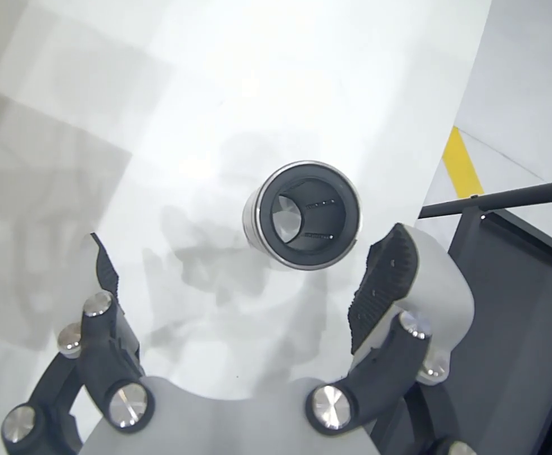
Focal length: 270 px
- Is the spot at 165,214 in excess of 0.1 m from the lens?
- Yes.
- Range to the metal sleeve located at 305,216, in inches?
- Approximately 7.2 in.
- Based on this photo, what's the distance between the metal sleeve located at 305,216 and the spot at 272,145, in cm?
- Approximately 5.7 cm.
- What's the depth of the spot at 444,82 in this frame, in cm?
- Approximately 21.7 cm.
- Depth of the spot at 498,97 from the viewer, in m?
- Approximately 1.036 m.
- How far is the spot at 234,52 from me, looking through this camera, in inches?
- Approximately 7.4 in.
